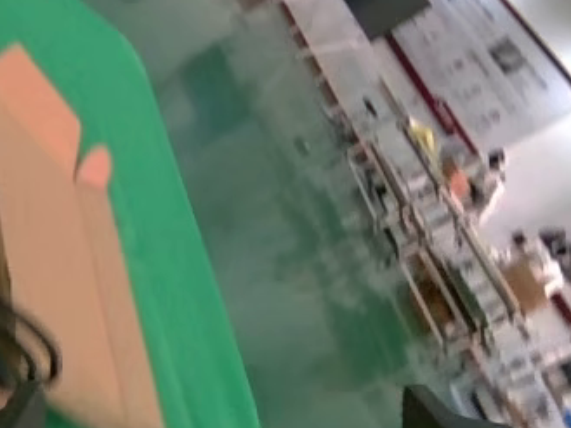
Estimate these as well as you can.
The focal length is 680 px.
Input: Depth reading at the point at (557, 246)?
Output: 17.6 ft
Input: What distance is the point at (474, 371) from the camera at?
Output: 16.4 ft
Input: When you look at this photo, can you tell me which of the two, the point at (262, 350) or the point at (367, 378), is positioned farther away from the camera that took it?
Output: the point at (367, 378)
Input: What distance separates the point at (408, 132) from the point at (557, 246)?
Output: 4.7 ft
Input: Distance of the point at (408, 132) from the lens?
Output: 19.2 ft
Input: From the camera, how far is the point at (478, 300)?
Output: 17.0 ft
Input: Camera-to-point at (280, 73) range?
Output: 18.0 ft
